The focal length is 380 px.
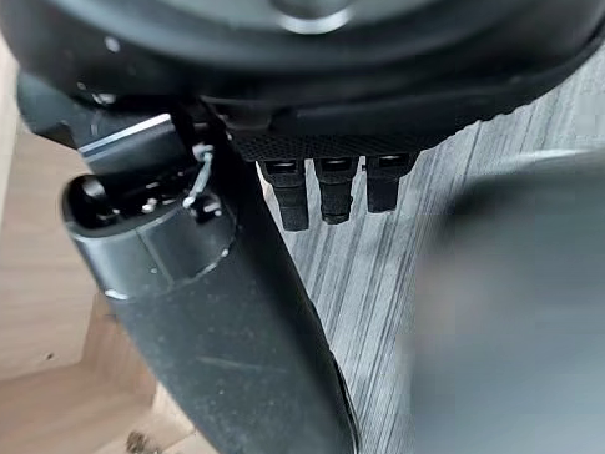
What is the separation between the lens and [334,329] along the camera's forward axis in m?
0.65

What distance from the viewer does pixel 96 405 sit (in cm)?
60.8

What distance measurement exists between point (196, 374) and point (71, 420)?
2.185 ft

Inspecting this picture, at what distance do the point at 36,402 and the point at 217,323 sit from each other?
2.301ft

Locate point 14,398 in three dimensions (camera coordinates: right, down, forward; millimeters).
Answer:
(-447, 266, 565)

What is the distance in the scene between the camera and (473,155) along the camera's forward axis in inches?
22.16

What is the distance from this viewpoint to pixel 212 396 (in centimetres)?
6.8

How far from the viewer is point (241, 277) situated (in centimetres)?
6.3

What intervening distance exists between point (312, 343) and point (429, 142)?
46 millimetres

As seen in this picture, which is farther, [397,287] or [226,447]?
[397,287]

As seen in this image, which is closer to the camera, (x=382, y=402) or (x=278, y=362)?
(x=278, y=362)

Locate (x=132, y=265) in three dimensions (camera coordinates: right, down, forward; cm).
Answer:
(-2.7, 0.6, 5.8)

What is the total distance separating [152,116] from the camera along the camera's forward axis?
57mm

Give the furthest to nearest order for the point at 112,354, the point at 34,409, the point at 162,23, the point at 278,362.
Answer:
1. the point at 112,354
2. the point at 34,409
3. the point at 278,362
4. the point at 162,23

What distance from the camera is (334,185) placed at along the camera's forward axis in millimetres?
143

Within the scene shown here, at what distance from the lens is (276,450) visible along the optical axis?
2.97 inches

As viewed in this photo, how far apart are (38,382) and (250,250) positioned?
0.74 m

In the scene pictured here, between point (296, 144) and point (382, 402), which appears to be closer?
point (296, 144)

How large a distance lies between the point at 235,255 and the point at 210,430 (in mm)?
36

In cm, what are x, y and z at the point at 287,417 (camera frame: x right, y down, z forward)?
(-0.3, 3.8, 7.3)

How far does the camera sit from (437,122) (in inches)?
2.51

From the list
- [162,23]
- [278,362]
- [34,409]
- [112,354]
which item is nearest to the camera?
[162,23]

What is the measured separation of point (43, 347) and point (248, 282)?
775 mm
